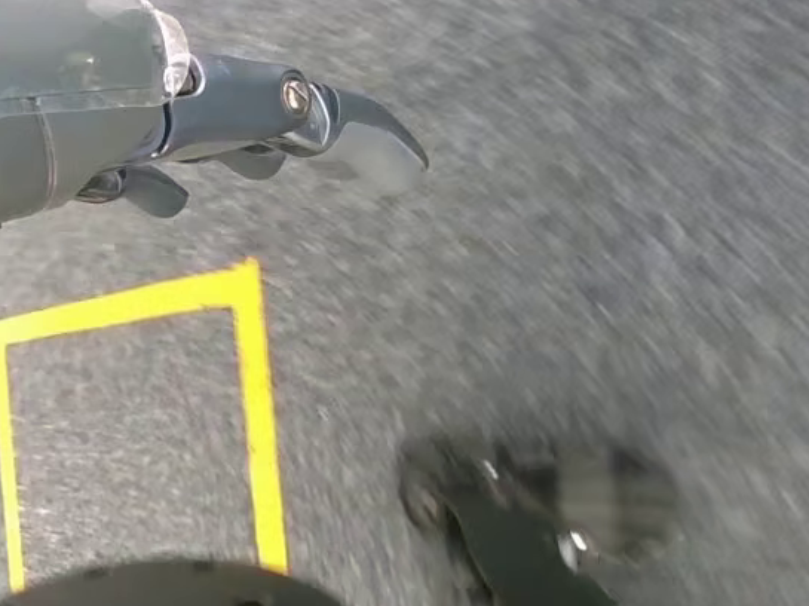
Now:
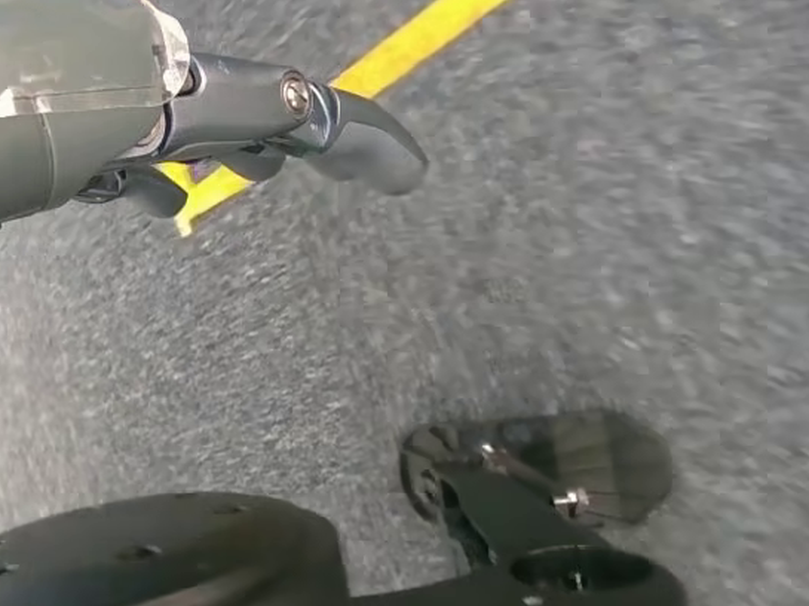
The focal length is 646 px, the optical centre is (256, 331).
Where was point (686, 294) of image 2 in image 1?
[712, 320]
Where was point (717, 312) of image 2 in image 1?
[744, 341]
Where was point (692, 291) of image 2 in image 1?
[719, 318]
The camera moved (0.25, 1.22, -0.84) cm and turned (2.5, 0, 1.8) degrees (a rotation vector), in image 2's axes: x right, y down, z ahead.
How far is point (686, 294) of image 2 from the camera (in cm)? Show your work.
In image 1: (712, 320)
Lens distortion: small
Without the rotation = (712, 320) rotated by (-2.5, 0, -1.8) degrees = (712, 334)
Disparity in y = 334 − 294 = 40 px
Pixels from centre = 334 − 331 = 3 px
Depth = (focal length × move down − pixels from centre × move ahead) / disparity = (646 × 1.22 − 3 × (-0.84)) / 40 = (788.12 − (-2.52)) / 40 = 790.64 / 40 = 19.8 cm
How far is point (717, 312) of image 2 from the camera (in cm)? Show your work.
In image 1: (744, 341)
Lens distortion: small
Without the rotation = (744, 341) rotated by (-2.5, 0, -1.8) degrees = (745, 354)
Disparity in y = 354 − 312 = 42 px
Pixels from centre = 354 − 331 = 23 px
Depth = (focal length × move down − pixels from centre × move ahead) / disparity = (646 × 1.22 − 23 × (-0.84)) / 42 = (788.12 − (-19.32)) / 42 = 807.44 / 42 = 19.2 cm
